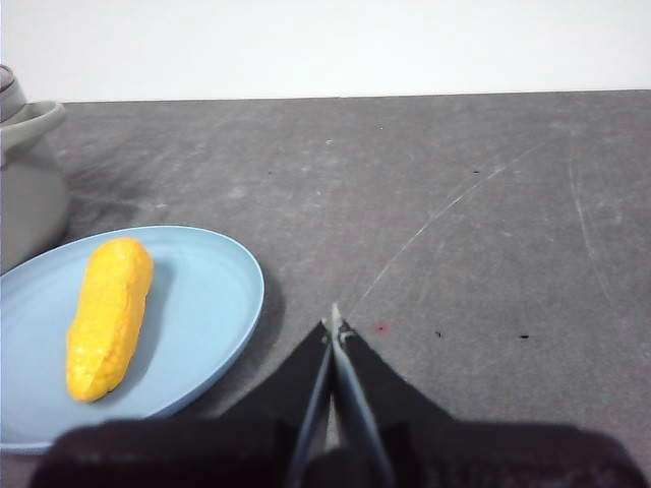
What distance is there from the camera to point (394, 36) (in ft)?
2.20

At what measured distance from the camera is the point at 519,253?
35.9 cm

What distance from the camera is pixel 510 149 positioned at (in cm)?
52.2

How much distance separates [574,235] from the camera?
37.6 centimetres

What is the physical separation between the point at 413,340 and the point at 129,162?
1.403ft

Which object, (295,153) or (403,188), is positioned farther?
(295,153)

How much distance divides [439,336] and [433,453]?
0.814ft

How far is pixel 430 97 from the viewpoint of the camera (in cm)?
71.1

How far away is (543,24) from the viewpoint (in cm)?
63.4

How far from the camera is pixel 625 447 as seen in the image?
0.734 ft

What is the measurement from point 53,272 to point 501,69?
62.9cm

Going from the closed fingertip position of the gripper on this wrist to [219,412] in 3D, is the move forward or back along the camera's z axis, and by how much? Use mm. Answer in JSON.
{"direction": "forward", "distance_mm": 119}

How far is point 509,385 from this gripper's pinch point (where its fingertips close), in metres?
0.17

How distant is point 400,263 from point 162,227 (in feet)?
0.64

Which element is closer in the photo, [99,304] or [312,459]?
[312,459]

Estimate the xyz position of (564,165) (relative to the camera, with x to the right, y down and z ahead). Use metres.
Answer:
(0.241, -0.081, 0.483)

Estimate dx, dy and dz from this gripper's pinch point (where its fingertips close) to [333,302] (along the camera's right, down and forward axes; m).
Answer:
(0.000, 0.017, 0.191)

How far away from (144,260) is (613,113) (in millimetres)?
601

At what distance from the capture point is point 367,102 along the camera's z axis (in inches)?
27.90

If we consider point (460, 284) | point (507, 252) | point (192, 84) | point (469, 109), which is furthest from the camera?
point (192, 84)

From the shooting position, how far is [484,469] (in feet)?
0.17

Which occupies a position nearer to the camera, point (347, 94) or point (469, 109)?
point (469, 109)

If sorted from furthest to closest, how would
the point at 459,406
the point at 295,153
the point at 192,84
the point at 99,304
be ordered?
the point at 192,84 > the point at 295,153 > the point at 99,304 > the point at 459,406

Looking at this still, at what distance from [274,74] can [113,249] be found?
0.49 m

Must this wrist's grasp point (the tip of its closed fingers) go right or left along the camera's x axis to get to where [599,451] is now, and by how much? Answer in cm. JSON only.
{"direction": "right", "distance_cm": 3.1}

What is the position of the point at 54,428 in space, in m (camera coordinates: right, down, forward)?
(-0.148, 0.098, 0.243)

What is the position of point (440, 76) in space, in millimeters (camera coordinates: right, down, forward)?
(162, -251, 695)
